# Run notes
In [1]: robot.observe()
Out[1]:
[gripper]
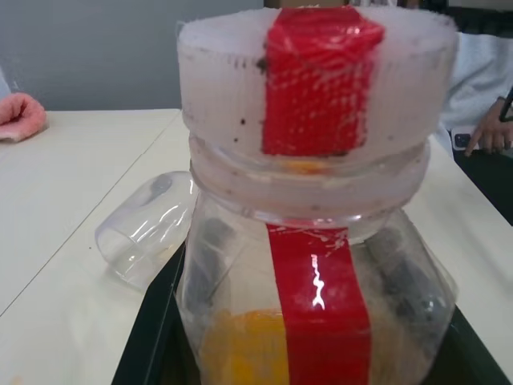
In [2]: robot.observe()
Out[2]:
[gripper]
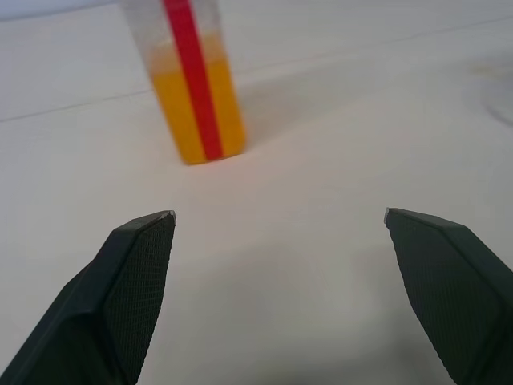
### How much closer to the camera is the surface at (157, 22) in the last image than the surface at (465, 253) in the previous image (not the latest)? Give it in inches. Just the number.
4.6

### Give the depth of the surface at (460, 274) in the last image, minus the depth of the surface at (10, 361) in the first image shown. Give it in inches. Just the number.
-5.1

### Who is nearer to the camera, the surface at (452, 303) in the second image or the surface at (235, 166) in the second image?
surface at (452, 303) in the second image

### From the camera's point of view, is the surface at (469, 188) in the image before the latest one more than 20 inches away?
No

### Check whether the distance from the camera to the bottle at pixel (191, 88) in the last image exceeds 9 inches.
No

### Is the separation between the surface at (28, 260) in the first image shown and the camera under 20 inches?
Yes

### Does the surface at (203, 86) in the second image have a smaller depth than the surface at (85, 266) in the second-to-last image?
Yes

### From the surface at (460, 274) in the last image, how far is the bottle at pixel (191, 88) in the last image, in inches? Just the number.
5.7

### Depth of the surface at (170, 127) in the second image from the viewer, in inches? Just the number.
7.0

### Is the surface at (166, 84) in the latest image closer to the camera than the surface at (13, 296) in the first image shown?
Yes

